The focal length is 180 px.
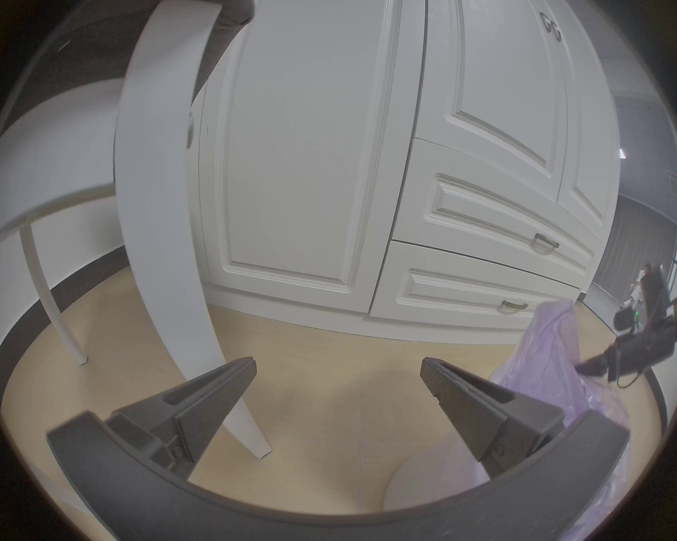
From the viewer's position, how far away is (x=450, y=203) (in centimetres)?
28.9

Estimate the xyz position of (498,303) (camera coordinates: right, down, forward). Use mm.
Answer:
(414, 82, 374)

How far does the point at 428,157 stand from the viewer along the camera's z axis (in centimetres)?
25.8

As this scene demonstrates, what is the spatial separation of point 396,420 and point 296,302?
325 millimetres

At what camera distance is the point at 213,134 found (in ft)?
0.840

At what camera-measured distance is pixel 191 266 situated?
6.1 centimetres

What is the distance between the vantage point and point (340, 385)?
1.080 feet

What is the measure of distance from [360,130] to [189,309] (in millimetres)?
324

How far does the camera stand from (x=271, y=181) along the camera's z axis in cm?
29.8

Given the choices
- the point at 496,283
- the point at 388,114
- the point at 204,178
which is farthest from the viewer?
the point at 496,283

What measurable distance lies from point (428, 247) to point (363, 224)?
13.6 cm

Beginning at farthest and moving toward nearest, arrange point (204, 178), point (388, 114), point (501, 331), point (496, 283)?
point (501, 331) > point (496, 283) > point (204, 178) > point (388, 114)

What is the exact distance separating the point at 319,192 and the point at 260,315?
343 millimetres

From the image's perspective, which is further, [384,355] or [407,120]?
[384,355]

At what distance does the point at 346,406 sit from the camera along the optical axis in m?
0.289

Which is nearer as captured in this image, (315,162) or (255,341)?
(315,162)

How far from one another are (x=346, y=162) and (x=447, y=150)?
17.6 centimetres

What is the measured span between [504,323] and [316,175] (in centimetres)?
61.4

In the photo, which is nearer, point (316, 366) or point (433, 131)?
point (433, 131)

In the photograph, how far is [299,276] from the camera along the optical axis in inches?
15.19

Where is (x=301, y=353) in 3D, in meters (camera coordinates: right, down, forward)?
(-0.083, 0.185, 0.386)

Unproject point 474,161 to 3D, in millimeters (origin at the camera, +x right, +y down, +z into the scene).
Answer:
(242, -196, 248)

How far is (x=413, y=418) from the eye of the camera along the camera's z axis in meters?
0.272
